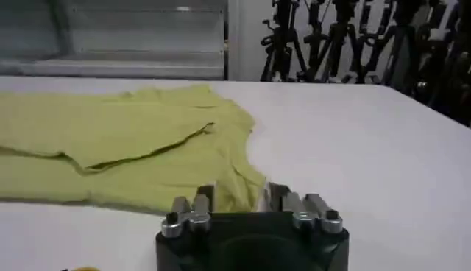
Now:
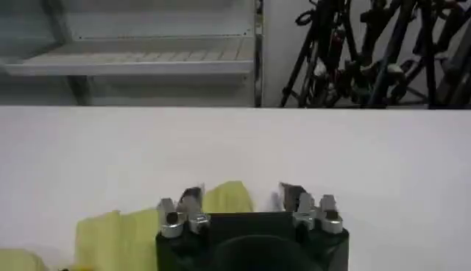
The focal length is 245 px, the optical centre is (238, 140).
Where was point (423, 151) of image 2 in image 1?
[302, 95]
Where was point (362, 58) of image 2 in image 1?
[308, 70]
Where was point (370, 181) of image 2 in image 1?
[265, 103]
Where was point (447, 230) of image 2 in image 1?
[292, 114]
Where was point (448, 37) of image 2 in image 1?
[375, 60]
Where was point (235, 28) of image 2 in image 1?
[213, 47]
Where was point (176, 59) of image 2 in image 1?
[163, 65]
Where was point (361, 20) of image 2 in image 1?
[305, 42]
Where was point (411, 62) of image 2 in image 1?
[349, 77]
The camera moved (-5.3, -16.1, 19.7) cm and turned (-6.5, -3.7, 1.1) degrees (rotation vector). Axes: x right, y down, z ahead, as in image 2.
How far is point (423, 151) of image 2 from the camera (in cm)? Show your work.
In image 1: (302, 95)
Lens distortion: small
Corrected for the turn = (302, 95) rotated by (6.5, 3.7, -1.1) degrees = (320, 63)
Disparity in x = 320 - 423 = -103 px
Pixels from centre = 320 - 238 = 82 px
Depth = (focal length * move right - pixels from centre * move ahead) / disparity = (245 * (-5.3) - 82 * 19.7) / (-103) = (-1298.5 - 1615.4) / (-103) = -2913.9 / (-103) = 28.3 cm
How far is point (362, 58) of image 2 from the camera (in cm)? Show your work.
In image 1: (308, 70)
Lens distortion: small
Corrected for the turn = (308, 70) rotated by (6.5, 3.7, -1.1) degrees = (327, 35)
Disparity in x = 327 - 362 = -35 px
Pixels from centre = 327 - 238 = 89 px
Depth = (focal length * move right - pixels from centre * move ahead) / disparity = (245 * (-5.3) - 89 * 19.7) / (-35) = (-1298.5 - 1753.3) / (-35) = -3051.8 / (-35) = 87.2 cm
